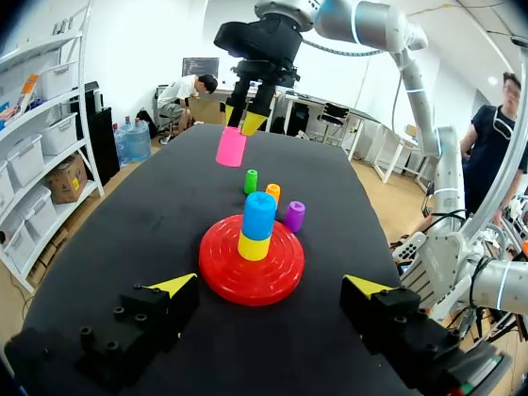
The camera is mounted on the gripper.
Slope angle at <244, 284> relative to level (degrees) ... 6
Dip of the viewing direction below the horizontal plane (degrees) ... 36
